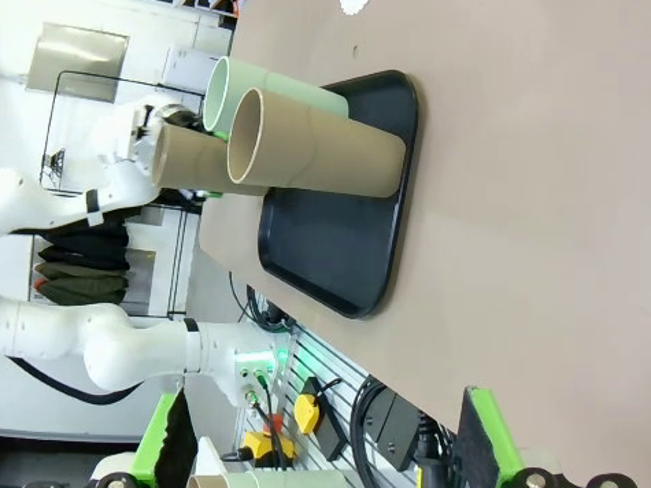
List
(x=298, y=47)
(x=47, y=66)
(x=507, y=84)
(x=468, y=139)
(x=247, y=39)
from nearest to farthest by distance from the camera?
(x=507, y=84)
(x=468, y=139)
(x=298, y=47)
(x=247, y=39)
(x=47, y=66)

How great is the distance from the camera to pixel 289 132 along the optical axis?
0.404 metres

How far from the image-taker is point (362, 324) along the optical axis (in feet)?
1.694

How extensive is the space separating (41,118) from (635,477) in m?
4.346

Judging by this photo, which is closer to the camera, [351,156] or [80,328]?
[351,156]

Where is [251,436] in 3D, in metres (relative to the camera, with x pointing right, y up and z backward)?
(-0.144, -0.376, -0.915)

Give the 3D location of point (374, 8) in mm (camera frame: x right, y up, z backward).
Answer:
(61, 288, -561)

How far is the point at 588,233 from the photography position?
0.300 m

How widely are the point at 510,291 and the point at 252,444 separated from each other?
710 mm

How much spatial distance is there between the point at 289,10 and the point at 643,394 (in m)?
0.787

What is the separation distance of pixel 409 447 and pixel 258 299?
0.513m

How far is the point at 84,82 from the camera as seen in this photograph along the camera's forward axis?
367.0 cm

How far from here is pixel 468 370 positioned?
0.380 metres

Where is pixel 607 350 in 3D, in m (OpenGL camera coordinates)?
(0.180, -0.066, -0.276)

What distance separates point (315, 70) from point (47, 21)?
393.6 centimetres

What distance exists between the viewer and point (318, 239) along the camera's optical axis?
619 millimetres

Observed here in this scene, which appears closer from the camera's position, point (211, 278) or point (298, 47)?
point (298, 47)

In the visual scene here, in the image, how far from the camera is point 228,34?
4105mm

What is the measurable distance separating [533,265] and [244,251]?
59.1 cm

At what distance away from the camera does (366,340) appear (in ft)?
1.662

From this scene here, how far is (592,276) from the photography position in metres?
0.293

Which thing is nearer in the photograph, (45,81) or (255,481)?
(255,481)

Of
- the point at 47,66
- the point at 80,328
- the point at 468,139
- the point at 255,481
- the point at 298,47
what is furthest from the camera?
the point at 47,66
